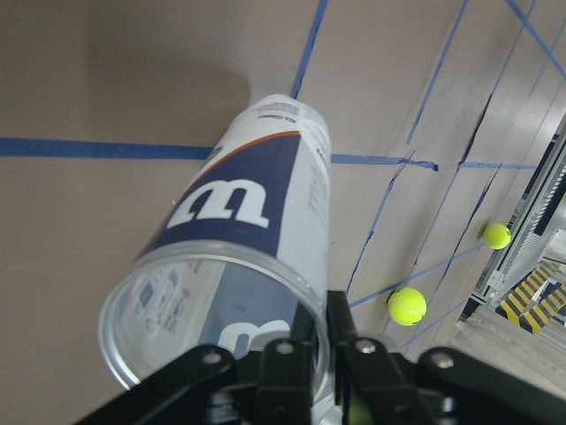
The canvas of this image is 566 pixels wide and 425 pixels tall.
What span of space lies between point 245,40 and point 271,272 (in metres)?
0.199

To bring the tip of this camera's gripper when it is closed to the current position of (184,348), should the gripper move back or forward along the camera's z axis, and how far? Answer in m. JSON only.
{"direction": "forward", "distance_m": 0.019}

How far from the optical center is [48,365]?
28.3 cm

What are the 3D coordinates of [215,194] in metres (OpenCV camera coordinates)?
(-0.029, -0.007, 0.161)

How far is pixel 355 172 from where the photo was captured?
46.5cm

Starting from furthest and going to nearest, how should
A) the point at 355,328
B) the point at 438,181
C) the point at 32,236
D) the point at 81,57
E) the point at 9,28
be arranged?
the point at 438,181
the point at 32,236
the point at 81,57
the point at 9,28
the point at 355,328

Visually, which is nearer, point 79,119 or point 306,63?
point 79,119

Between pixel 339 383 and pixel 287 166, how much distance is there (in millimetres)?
101

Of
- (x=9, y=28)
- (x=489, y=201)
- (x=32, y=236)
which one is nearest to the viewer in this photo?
(x=9, y=28)

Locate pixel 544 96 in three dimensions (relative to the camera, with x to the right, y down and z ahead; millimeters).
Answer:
(567, -257, 918)

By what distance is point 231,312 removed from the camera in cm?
19.6

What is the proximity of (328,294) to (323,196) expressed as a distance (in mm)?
62

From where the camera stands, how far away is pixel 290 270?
135 mm

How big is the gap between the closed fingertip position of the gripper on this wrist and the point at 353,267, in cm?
43.3

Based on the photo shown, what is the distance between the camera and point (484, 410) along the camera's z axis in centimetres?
9.7

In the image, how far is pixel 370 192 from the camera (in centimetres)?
51.5

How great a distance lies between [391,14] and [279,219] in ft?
1.015

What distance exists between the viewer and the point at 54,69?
0.669 ft

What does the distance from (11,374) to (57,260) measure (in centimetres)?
8.5

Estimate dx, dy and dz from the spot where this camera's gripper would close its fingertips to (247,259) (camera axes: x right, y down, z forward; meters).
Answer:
(-0.025, -0.023, -0.028)

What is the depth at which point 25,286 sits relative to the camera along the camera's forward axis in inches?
9.64

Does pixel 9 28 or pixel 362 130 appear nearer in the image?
pixel 9 28

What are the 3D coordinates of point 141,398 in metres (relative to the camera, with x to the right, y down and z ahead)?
(-0.033, 0.042, 0.092)

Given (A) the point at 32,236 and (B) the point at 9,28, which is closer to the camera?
(B) the point at 9,28

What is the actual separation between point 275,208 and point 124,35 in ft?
0.458

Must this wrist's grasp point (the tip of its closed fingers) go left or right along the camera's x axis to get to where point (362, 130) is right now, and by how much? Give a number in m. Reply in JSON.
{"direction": "right", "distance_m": 0.064}

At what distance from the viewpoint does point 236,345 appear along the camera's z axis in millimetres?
183
